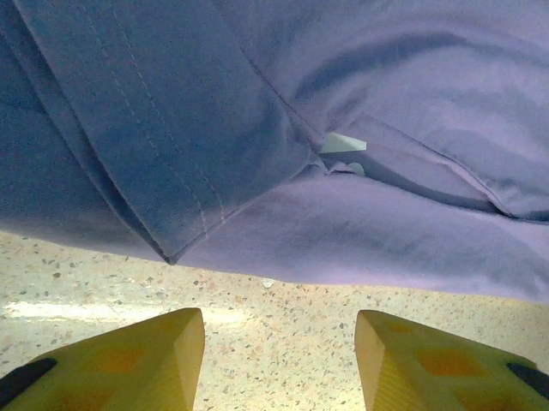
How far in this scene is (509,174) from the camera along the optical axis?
255 mm

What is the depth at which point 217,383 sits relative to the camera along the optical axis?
0.607ft

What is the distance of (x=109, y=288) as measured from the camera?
141 millimetres

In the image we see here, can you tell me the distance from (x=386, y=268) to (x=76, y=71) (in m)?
0.188

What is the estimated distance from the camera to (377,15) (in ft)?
0.472

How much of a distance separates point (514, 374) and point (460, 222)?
0.647ft

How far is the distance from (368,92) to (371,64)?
0.040ft

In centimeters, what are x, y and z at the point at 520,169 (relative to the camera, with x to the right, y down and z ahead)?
(19.5, -2.8, 26.2)

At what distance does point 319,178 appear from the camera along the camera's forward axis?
164mm

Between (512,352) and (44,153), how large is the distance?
46.9 centimetres

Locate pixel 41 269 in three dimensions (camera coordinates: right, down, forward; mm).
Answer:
(-89, 25, 127)

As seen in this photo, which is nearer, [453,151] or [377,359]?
[377,359]

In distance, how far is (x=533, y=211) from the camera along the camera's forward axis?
0.273m

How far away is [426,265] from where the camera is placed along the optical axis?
0.737 feet

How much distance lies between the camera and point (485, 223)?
0.249 m

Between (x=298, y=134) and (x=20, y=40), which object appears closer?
(x=20, y=40)

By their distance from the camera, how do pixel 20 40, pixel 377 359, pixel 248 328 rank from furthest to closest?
pixel 248 328 > pixel 20 40 > pixel 377 359

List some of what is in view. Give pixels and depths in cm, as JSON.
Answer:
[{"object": "small white tag", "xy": [343, 142], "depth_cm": 17.4}]
